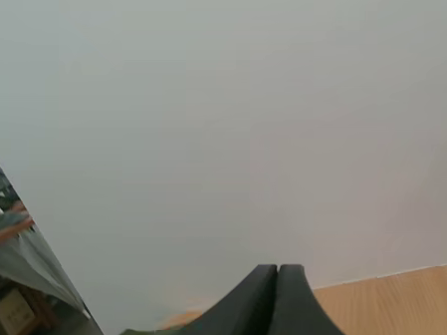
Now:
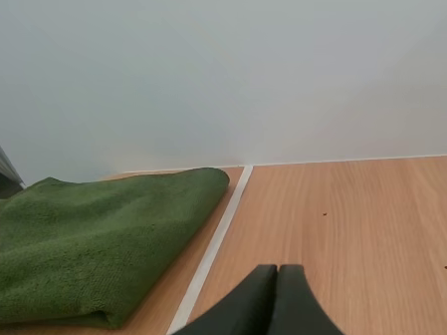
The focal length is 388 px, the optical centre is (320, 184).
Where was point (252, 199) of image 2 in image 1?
hidden
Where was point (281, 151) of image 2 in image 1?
[326, 273]
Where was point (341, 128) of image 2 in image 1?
[379, 246]
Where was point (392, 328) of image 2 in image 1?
out of view
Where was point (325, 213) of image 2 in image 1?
out of view
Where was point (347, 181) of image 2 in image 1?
[393, 298]
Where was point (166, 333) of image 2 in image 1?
out of view
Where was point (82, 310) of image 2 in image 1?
out of view
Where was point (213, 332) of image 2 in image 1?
on the gripper
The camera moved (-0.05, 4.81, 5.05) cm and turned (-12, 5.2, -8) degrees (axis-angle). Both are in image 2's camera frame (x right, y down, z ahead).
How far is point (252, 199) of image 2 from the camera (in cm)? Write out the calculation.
Match in image 1: hidden, so can't triangulate
Estimated depth: about 43.2 cm
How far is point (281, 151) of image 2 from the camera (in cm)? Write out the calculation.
Match in image 1: (326, 273)
Lens distortion: small
With the camera's turn undone = (326, 273) rotated by (12, -5.2, 8) degrees = (284, 188)
Parallax in y = 188 - 151 = 37 px
Pixels from centre = 188 - 184 = 4 px
Depth = (focal length * move down - pixels from centre * move ahead) / parallax = (388 * 4.81 - 4 * 5.05) / 37 = (1866.28 - 20.2) / 37 = 1846.08 / 37 = 49.9 cm
